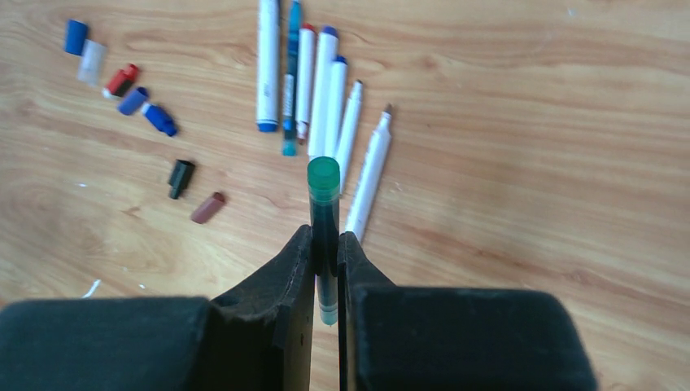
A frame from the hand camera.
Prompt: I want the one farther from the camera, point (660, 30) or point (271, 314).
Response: point (660, 30)

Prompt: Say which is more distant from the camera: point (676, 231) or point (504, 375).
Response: point (676, 231)

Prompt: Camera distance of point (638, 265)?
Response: around 19.2 centimetres

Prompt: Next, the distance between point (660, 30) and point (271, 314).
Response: around 24.9 centimetres

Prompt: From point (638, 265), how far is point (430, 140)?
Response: around 13.6 centimetres

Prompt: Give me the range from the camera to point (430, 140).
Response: around 23.1 centimetres

